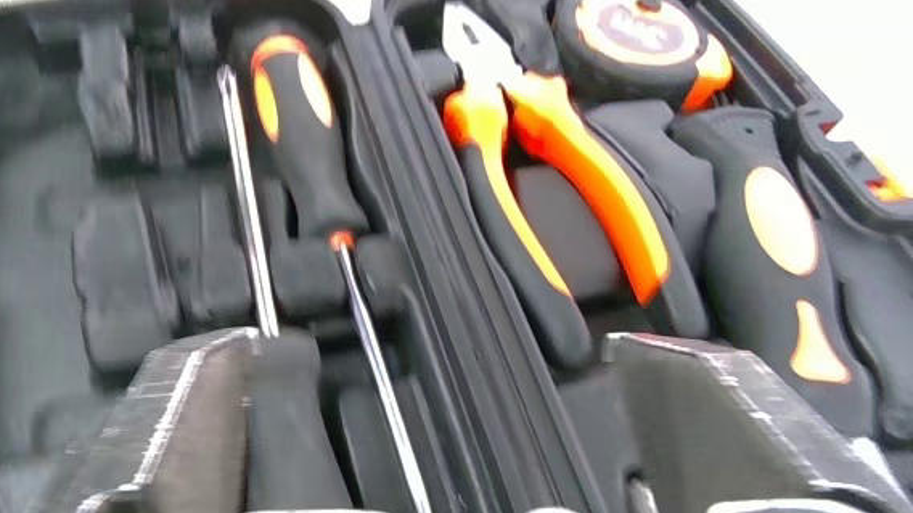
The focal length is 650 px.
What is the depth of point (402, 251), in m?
0.173
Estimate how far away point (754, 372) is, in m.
0.076
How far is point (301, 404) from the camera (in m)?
0.146
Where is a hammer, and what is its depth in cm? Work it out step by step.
Position in the image: (786, 254)
Endpoints: (712, 310), (829, 270)
Size in pixels = √((829 - 712)² + (310 - 270)²) = 124 px
True size ≈ 3.5 cm
Depth = focal length × true size / size in pixels = 650 × 3.5 / 124 = 18.3 cm
